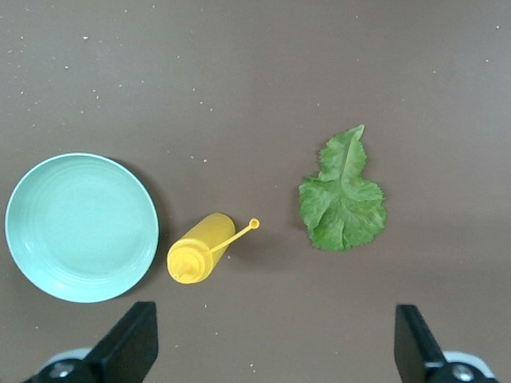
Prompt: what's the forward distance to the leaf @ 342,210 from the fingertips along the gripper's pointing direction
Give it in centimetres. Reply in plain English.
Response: Moving straight along its axis, the tool tip reaches the level of the leaf @ 342,210 after 36.4 cm.

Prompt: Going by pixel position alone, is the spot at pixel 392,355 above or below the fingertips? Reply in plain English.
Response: In the image, the spot at pixel 392,355 is below the fingertips.

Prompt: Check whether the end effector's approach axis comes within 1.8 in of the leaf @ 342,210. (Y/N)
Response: N

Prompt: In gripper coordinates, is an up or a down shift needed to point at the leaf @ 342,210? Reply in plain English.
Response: For pointing at the leaf @ 342,210, the required vertical shift in the tool frame is down.

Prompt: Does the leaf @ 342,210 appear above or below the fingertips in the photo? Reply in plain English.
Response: In the photo, the leaf @ 342,210 is above the fingertips.

